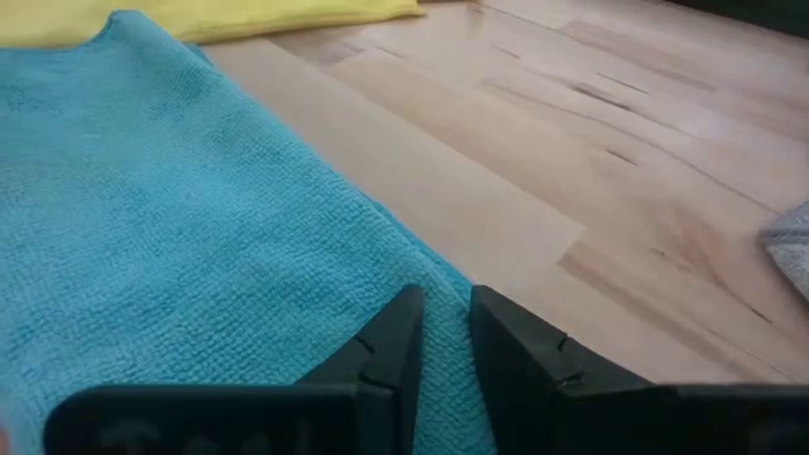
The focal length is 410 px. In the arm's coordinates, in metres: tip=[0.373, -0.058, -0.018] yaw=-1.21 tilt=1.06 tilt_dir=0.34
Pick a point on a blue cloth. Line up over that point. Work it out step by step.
Blue cloth: at (204, 259)
Spot straight below the gripper: (443, 303)
Gap right in the picture ≈ -0.071 m
Gap up in the picture ≈ 0.016 m
Picture right, in the arm's axes = (cos(yaw), sin(yaw)) = (cos(-1.21), sin(-1.21)) = (0.353, -0.936)
Picture up, in the arm's axes = (-sin(yaw), cos(yaw)) = (0.936, 0.353)
Move = gap right × picture right + gap up × picture up = -0.071 × (0.353, -0.936) + 0.016 × (0.936, 0.353) = (-0.010, 0.072) m
New position = tip + move = (0.373, -0.058) + (-0.010, 0.072) = (0.363, 0.014) m
Distance to move = √((-0.010)² + 0.072²) = 0.073 m
Lined up before moving (within 0.02 m)? 0.073 ≥ 0.02, so no
